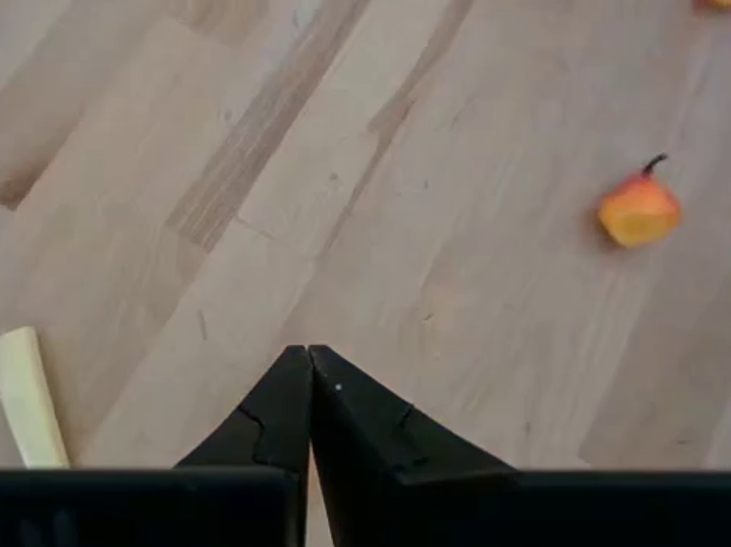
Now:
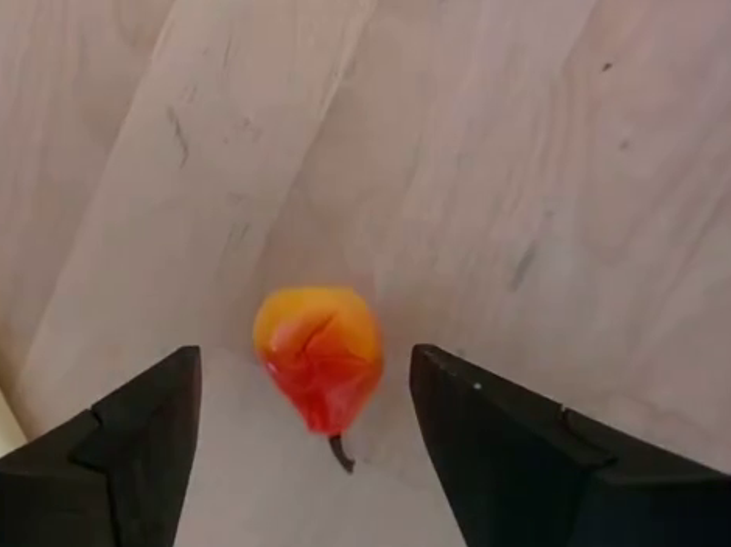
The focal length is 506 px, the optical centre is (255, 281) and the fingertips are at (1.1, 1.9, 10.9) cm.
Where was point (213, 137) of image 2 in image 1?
[222, 329]
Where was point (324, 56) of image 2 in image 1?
[284, 294]
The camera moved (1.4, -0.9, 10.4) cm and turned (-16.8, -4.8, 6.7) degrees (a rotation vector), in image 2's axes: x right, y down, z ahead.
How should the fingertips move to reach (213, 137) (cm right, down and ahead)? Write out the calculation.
Match in image 1: (222, 329)
Lens distortion: small
With the camera's turn undone = (222, 329) rotated by (16.8, 4.8, -6.7) degrees = (262, 181)
Disparity in x = 262 - 213 = 49 px
Pixels from centre = 262 - 255 = 7 px
Depth = (focal length * move right - pixels from centre * move ahead) / disparity = (506 * 1.4 - 7 * 10.4) / 49 = (708.4 - 72.8) / 49 = 635.6 / 49 = 13.0 cm
Right of the camera = (x - centre x) * depth / focal length = (213 - 255) * 13.0 / 506 = -1.1 cm
Down from the camera = (y - centre y) * depth / focal length = (137 - 281) * 13.0 / 506 = -3.7 cm
Offset = (right, down, depth) - fingertips = (-1.1, -3.7, 13.0) - (1.1, 1.9, 10.9) = (-2.2, -5.6, 2.1) cm
Between the fingers? no
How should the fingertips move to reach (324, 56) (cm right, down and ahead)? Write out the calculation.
Match in image 1: (284, 294)
Lens distortion: small
With the camera's turn undone = (284, 294) rotated by (16.8, 4.8, -6.7) degrees = (321, 136)
Disparity in y = 136 - 56 = 80 px
Pixels from centre = 136 - 281 = -145 px
Depth = (focal length * move down - pixels from centre * move ahead) / disparity = (506 * (-0.9) - (-145) * 10.4) / 80 = (-455.4 - (-1508)) / 80 = 1052.6 / 80 = 13.2 cm
Right of the camera = (x - centre x) * depth / focal length = (324 - 255) * 13.2 / 506 = 1.8 cm
Down from the camera = (y - centre y) * depth / focal length = (56 - 281) * 13.2 / 506 = -5.9 cm
Offset = (right, down, depth) - fingertips = (1.8, -5.9, 13.2) - (1.1, 1.9, 10.9) = (0.7, -7.8, 2.3) cm
Between the fingers? no
